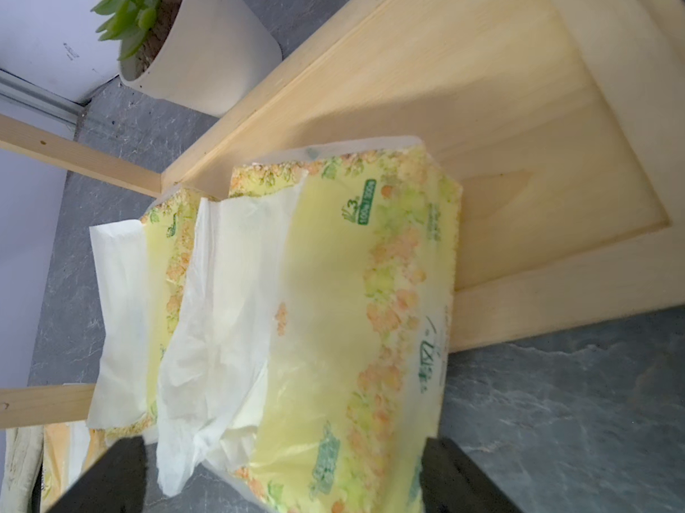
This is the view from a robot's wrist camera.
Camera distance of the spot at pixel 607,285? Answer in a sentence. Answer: Along the camera's viewing axis, the spot at pixel 607,285 is 5.1 inches out.
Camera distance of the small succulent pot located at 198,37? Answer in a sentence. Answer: Along the camera's viewing axis, the small succulent pot located at 198,37 is 8.4 inches out.
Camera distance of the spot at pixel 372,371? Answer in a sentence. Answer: Along the camera's viewing axis, the spot at pixel 372,371 is 4.7 inches out.
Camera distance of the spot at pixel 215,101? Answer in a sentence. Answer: Along the camera's viewing axis, the spot at pixel 215,101 is 10.0 inches out.
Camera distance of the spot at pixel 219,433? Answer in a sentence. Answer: Along the camera's viewing axis, the spot at pixel 219,433 is 5.6 inches out.
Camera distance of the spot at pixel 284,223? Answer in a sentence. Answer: Along the camera's viewing axis, the spot at pixel 284,223 is 5.6 inches out.
